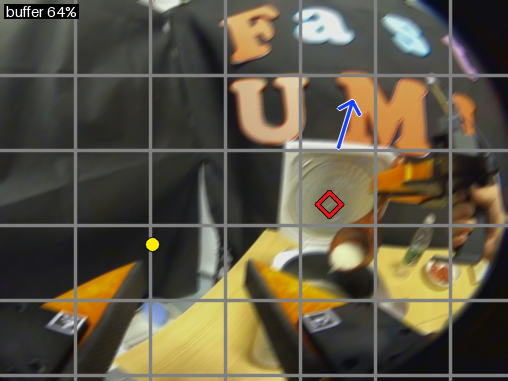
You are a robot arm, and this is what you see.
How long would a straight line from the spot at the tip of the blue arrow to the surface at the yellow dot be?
I get 978 mm.

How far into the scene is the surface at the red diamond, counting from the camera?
Roughly 430 mm from the viewpoint.

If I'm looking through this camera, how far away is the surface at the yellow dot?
The camera is 761 mm from the surface at the yellow dot.

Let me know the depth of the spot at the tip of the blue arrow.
Roughly 643 mm from the viewpoint.

